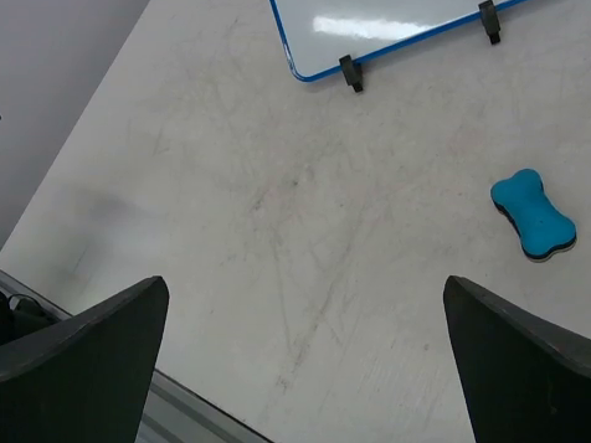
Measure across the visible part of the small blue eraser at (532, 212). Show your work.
Real size ≈ 7.0 cm
Endpoints: (511, 178), (557, 251)
Size in the image = √((557 − 511)² + (251 − 178)²) = 86 px
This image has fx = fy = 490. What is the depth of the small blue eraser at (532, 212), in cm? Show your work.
Distance from the camera = focal length × real size ÷ size in the image = 490 × 7.0 ÷ 86 = 39.9 cm
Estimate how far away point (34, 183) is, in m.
0.850
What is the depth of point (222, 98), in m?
0.655
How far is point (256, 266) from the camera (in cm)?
50.9
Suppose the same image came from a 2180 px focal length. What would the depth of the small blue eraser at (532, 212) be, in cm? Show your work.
Distance from the camera = focal length × real size ÷ size in the image = 2180 × 7.0 ÷ 86 = 177.4 cm
